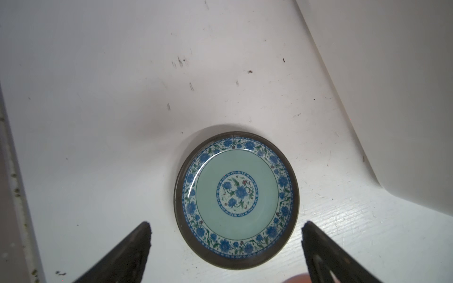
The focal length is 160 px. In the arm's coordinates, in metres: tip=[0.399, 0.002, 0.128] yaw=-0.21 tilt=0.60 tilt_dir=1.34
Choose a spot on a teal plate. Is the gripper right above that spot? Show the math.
Teal plate: pixel (236, 199)
Where the gripper would land: (222, 192)
Error right in the image ≈ 0.018 m
Error up in the image ≈ -0.009 m
Image right, in the arm's axes = (cos(yaw), sin(yaw)) = (cos(-0.21), sin(-0.21)) = (0.978, -0.208)
Image up, in the arm's axes = (-sin(yaw), cos(yaw)) = (0.208, 0.978)
Move = error right × image right + error up × image up = 0.018 × (0.978, -0.208) + (-0.009) × (0.208, 0.978) = (0.016, -0.013) m
New position = tip + move = (0.399, 0.002) + (0.016, -0.013) = (0.415, -0.011) m
Distance to move = √(0.016² + (-0.013)²) = 0.021 m
Lined up (within 0.02 m)? 0.021 ≥ 0.02, so no
